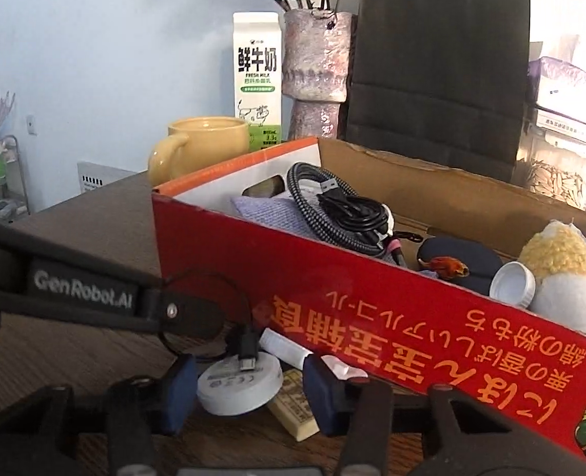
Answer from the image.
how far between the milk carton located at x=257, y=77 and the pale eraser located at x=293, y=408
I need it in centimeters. Roughly 51 cm.
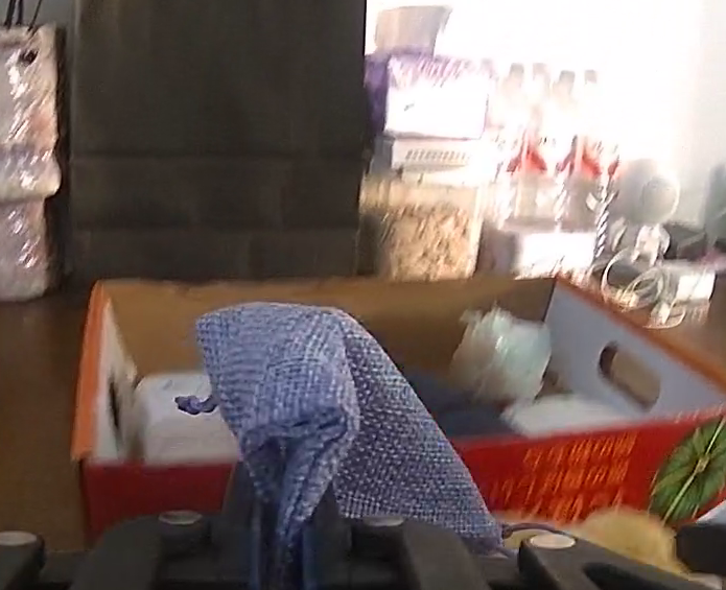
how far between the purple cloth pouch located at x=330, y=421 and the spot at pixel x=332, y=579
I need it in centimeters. Roughly 4 cm.
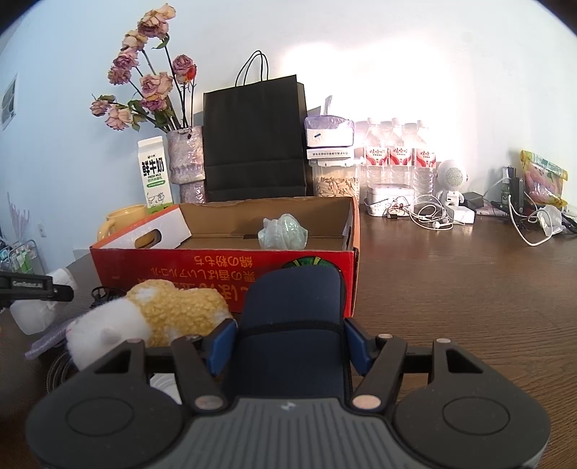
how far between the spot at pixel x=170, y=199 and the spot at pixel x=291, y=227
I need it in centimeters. Roughly 45 cm.
